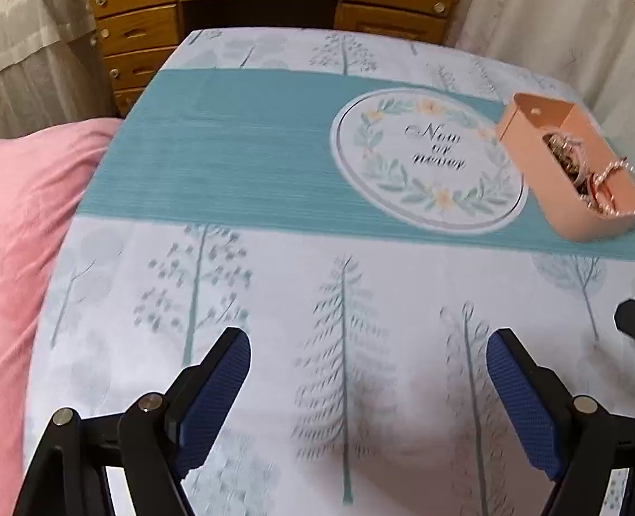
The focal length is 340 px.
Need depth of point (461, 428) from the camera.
184 mm
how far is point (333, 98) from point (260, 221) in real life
173 mm
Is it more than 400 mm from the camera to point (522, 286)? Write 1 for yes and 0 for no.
0
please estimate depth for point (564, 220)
252 mm
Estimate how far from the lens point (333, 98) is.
337 mm
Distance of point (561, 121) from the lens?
339 mm
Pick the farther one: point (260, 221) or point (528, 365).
Point (260, 221)
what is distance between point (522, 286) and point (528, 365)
185 mm
